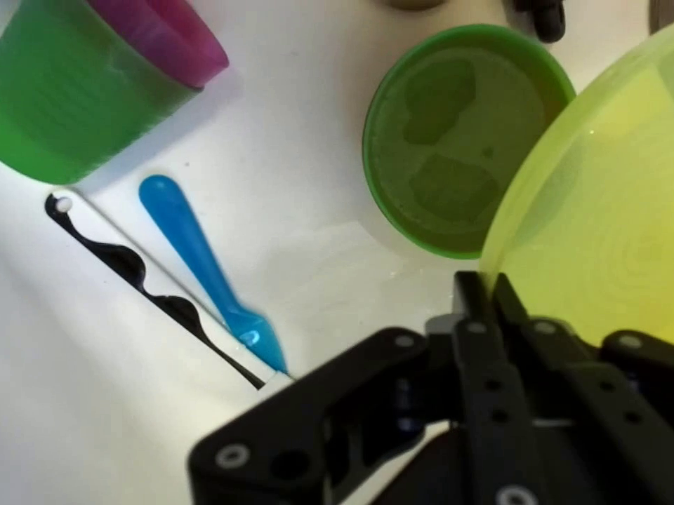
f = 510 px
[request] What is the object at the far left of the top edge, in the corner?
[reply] Stacked green and pink cups
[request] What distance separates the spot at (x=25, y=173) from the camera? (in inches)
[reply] Approx. 9.8 in
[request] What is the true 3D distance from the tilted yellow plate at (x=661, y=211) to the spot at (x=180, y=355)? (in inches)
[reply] Approx. 10.8 in
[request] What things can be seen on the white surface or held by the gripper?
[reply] Cups, a blue utensil, a black-and-white utensil, a yellow dish
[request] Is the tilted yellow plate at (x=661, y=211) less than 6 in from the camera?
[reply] No
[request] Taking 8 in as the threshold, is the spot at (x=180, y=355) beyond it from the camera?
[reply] Yes
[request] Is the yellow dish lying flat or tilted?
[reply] Tilted
